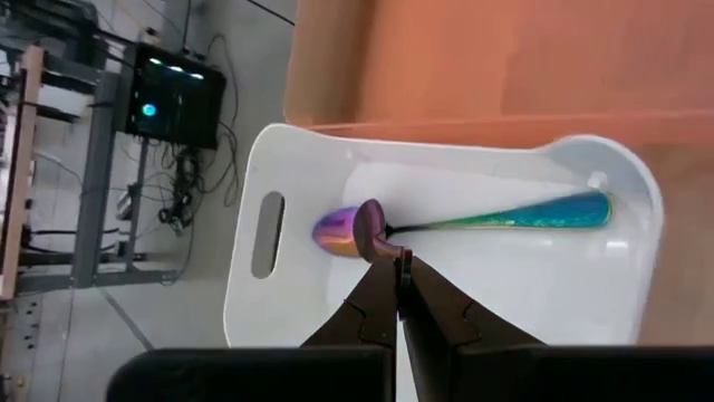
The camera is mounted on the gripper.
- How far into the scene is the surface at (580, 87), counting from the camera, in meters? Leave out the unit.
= 0.18
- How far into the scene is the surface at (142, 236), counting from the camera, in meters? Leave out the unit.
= 2.74
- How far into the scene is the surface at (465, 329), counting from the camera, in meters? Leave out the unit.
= 0.06
